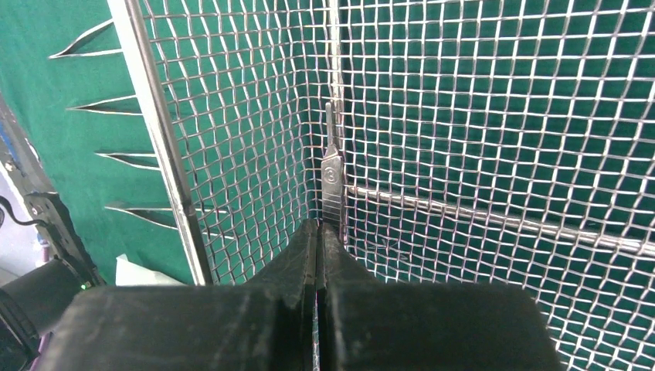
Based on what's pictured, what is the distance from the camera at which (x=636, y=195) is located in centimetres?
9.4

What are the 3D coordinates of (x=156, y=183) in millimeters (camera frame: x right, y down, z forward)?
(-109, -4, 218)

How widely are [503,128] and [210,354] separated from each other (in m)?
0.11

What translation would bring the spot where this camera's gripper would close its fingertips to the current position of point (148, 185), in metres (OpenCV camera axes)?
(-0.115, -0.021, 0.075)

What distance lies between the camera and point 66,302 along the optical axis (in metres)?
0.33

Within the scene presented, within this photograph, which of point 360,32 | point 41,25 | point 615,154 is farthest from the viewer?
point 41,25

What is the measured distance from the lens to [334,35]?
0.402 feet

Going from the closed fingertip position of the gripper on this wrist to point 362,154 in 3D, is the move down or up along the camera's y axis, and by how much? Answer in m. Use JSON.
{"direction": "up", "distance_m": 0.032}

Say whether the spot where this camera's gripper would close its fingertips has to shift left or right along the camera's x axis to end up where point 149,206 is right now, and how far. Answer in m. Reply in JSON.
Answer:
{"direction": "left", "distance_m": 0.121}

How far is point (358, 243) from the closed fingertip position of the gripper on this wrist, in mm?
21

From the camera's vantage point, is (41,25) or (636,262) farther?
(41,25)

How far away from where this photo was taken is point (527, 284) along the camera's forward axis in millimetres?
120

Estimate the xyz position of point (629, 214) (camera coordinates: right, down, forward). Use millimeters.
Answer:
(90, 7, 97)

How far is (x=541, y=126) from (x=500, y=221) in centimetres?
3.5

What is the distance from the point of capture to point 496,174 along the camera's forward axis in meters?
0.11

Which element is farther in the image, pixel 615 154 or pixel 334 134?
pixel 334 134

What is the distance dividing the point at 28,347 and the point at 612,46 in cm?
46.1

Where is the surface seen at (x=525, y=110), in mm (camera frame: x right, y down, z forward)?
(61, -24, 101)

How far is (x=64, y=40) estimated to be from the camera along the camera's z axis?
0.20 meters

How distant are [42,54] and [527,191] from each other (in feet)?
0.97

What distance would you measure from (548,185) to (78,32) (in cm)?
24.9

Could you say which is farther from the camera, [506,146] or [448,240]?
[448,240]

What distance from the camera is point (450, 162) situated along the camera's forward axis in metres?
0.12

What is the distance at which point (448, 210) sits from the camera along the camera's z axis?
12.6 centimetres

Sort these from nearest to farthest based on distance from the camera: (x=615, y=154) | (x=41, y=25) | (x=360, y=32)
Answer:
(x=615, y=154) → (x=360, y=32) → (x=41, y=25)

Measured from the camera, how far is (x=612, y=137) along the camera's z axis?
92 mm

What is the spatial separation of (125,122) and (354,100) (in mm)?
158
